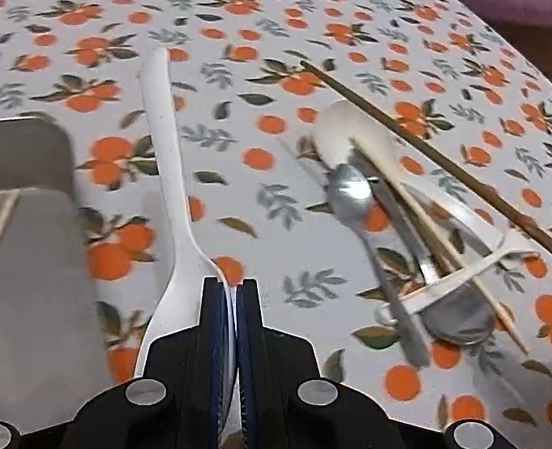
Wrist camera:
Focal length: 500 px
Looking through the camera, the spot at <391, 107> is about forty-one centimetres away.
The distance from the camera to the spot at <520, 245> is thirty-three centimetres.
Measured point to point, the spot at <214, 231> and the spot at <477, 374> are eighteen centimetres apart.
